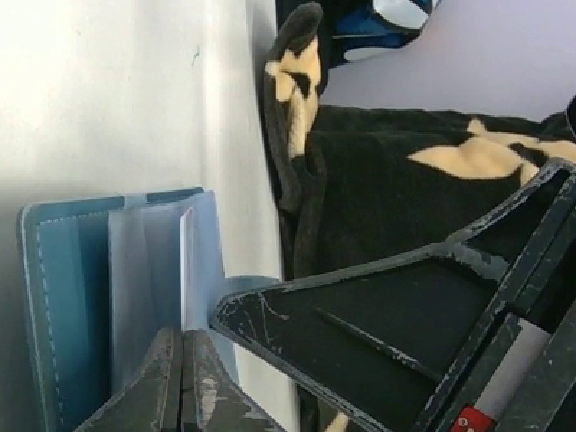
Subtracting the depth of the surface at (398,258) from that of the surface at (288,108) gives 22.4 centimetres.
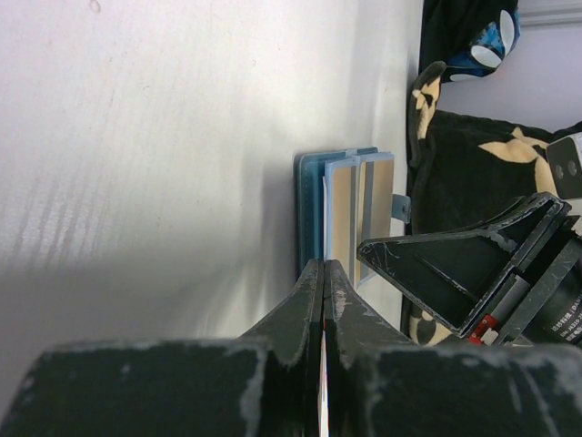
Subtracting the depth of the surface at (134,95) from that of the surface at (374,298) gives 27.0 centimetres.
